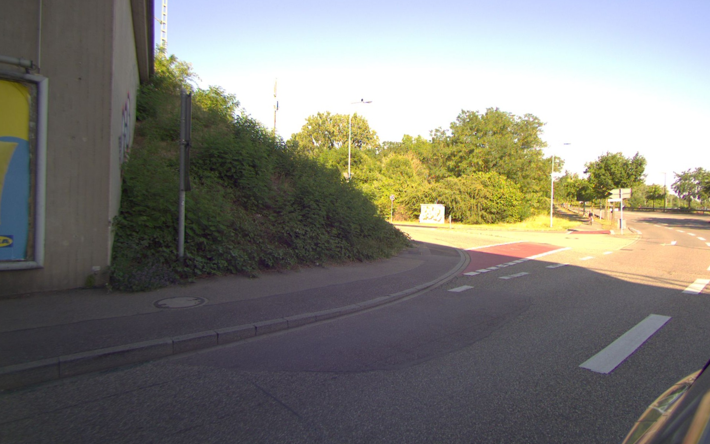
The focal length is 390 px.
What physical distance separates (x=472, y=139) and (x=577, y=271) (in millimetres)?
45254

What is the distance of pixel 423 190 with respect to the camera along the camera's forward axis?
145 ft

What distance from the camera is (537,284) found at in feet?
27.5

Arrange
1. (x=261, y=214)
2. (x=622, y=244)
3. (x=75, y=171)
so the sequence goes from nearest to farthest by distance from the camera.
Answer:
(x=75, y=171) → (x=261, y=214) → (x=622, y=244)

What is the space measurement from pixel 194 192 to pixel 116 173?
156cm

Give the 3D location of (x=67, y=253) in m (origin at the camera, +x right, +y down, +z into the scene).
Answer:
(-4.49, 0.48, 5.99)

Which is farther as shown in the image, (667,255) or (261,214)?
(667,255)

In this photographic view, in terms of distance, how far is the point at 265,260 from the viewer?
8277 millimetres

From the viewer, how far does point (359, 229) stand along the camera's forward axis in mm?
12172

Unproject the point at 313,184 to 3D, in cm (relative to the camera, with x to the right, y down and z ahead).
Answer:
(-124, -108, 1149)

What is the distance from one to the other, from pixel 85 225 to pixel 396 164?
4646cm

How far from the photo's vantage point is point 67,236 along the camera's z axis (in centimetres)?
598

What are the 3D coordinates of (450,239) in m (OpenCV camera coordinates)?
(4.69, 0.84, 19.08)

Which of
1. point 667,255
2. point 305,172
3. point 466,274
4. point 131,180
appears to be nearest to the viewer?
point 131,180

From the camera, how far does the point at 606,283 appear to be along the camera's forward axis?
8633 mm

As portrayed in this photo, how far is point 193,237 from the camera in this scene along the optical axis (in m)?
8.03

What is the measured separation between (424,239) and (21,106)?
1579 cm

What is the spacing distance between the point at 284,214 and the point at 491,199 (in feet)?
117

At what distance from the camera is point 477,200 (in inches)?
1634

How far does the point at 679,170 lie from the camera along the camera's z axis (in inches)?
3117

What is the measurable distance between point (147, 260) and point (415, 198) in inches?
1534

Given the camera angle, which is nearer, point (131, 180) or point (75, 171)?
point (75, 171)

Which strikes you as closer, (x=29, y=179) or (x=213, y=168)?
(x=29, y=179)
